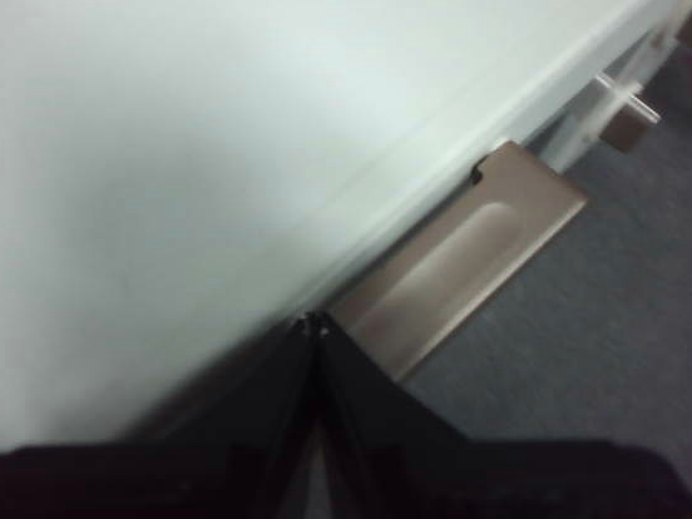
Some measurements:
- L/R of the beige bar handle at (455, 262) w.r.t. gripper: Right.
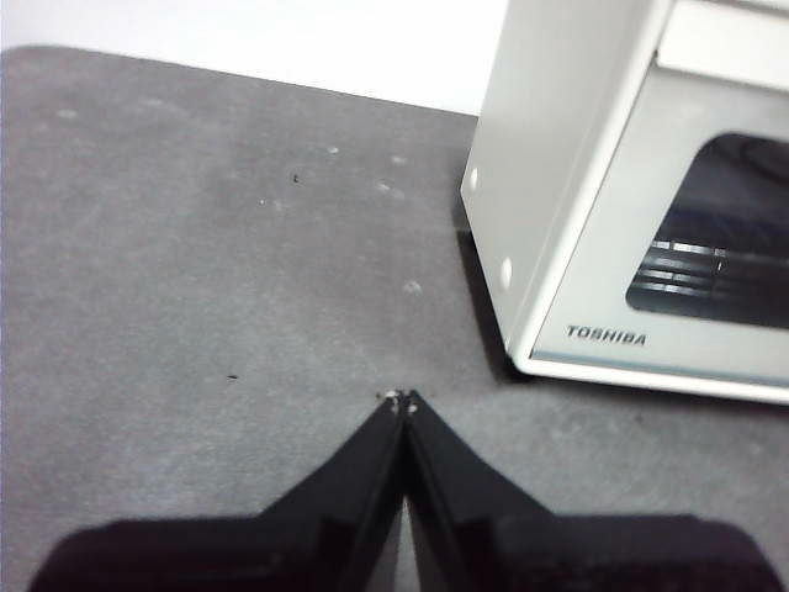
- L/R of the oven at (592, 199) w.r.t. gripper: Right.
